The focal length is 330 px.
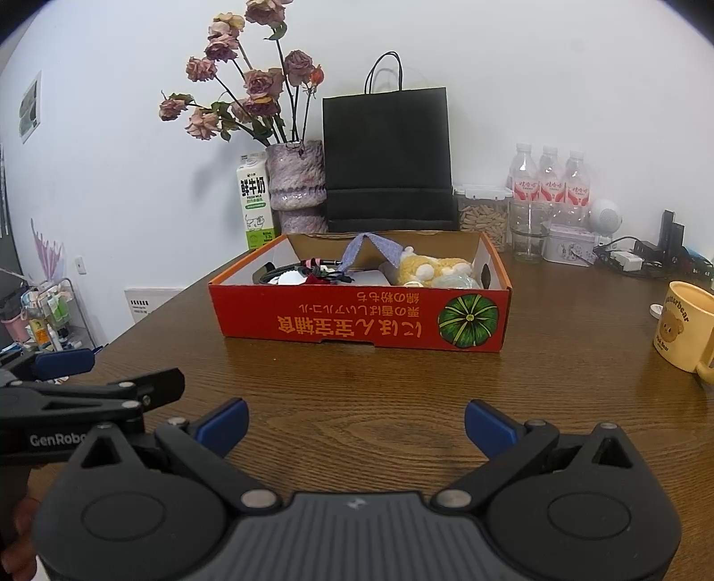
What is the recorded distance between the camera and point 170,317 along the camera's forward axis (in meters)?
0.465

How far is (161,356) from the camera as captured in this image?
36.5 centimetres

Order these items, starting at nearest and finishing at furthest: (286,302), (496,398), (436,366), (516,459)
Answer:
(516,459)
(496,398)
(436,366)
(286,302)

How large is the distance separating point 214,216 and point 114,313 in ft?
2.803

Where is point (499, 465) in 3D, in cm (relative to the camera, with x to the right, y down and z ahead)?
(3.2, 3.3, 6.6)

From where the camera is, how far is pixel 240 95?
0.679 metres

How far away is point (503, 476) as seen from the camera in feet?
0.203

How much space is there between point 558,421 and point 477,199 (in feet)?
1.520

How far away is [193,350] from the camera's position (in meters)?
0.373

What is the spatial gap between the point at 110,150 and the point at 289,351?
1188mm

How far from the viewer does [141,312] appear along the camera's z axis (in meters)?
1.160

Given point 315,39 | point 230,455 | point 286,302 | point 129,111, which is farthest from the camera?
point 129,111

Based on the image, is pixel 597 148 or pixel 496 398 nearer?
pixel 496 398

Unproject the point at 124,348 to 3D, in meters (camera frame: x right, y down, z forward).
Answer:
(-0.335, 0.037, 0.391)

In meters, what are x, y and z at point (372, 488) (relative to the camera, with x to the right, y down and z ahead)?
(0.009, 0.108, 0.198)

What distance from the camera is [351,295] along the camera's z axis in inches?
12.61

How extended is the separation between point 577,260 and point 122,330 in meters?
1.713

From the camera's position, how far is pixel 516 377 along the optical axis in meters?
0.283

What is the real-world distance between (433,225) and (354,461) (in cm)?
50.8

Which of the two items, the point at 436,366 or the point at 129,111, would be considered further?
the point at 129,111

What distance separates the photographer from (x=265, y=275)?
463 millimetres

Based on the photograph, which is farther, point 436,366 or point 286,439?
point 436,366

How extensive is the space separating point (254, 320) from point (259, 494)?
32.6 centimetres
